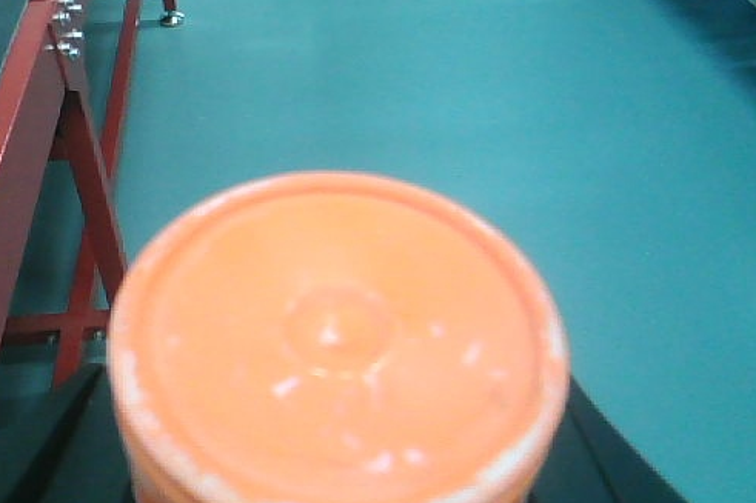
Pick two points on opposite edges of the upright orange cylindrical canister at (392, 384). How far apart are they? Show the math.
Physical span: about 4.8 cm
Opposite edges: (111, 384), (567, 384)
Span in the image = 567 - 111 = 456 px
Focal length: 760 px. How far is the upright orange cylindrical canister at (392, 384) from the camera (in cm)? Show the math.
Depth = focal length * physical span / span in the image = 760 * 4.8 / 456 = 8.0 cm
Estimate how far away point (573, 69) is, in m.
2.19
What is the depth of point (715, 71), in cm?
224.1
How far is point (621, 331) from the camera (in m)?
1.53
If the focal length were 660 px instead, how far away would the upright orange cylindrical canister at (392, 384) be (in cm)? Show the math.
Depth = focal length * physical span / span in the image = 660 * 4.8 / 456 = 6.9 cm
